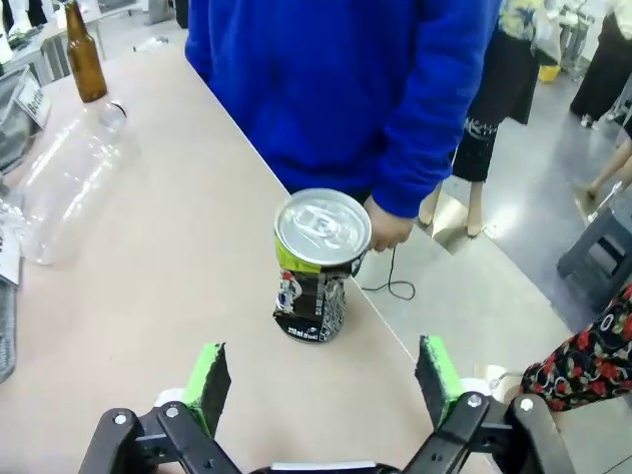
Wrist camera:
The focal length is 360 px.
**Question:** Which is at less depth: point (455, 295) or point (611, 133)?
(a) point (455, 295)
(b) point (611, 133)
**Answer:** a

**Question:** Let me know the depth of point (484, 327).
(a) 1.7 feet
(b) 4.0 feet
(c) 2.6 feet
**Answer:** b

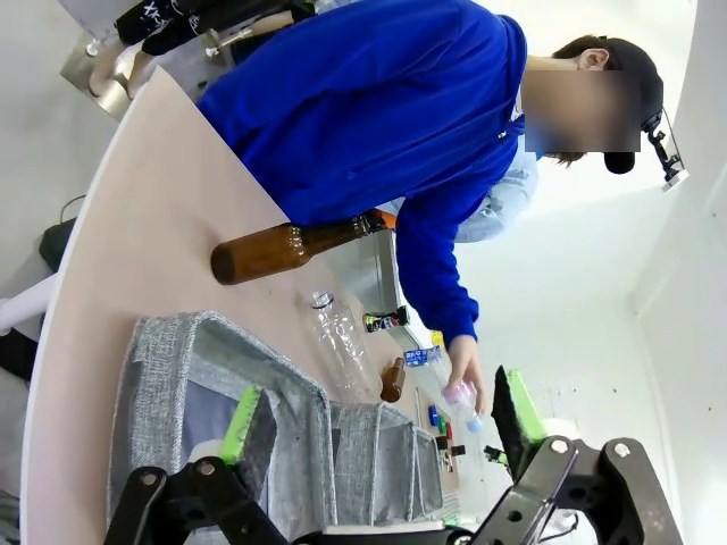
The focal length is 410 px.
**Question:** Which is at less depth: point (474, 483) or point (149, 87)?
(a) point (149, 87)
(b) point (474, 483)
**Answer:** a

**Question:** Let me know the depth of point (343, 396).
(a) 8.9 feet
(b) 4.7 feet
(c) 1.3 feet
(d) 2.5 feet
**Answer:** d

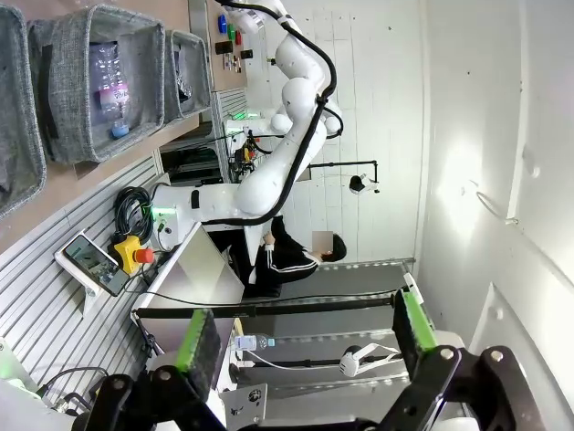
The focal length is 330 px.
**Question:** Which is at less depth: point (443, 183) or point (209, 145)?
(a) point (443, 183)
(b) point (209, 145)
**Answer:** b

**Question:** Let me know the depth of point (545, 49).
(a) 2.0 feet
(b) 4.3 feet
**Answer:** b

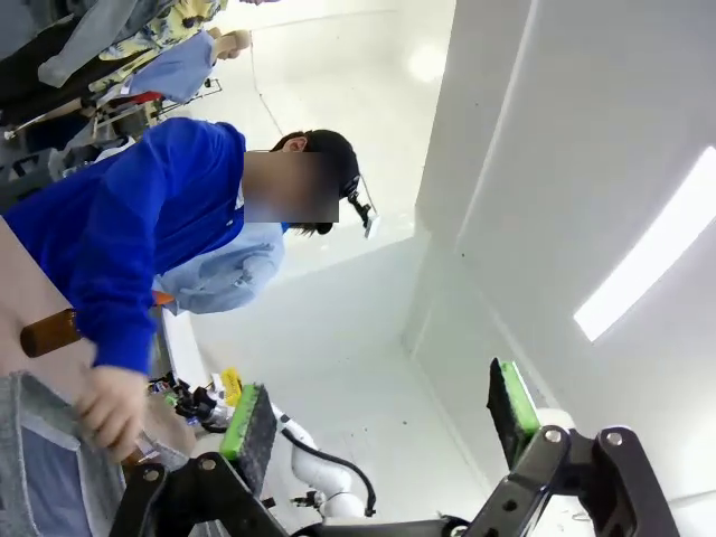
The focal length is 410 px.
**Question:** Which is at less depth: point (678, 440) or point (276, 22)?
(a) point (276, 22)
(b) point (678, 440)
**Answer:** b

**Question:** Let me know the depth of point (448, 318).
(a) 10.5 feet
(b) 4.5 feet
(c) 6.9 feet
**Answer:** a

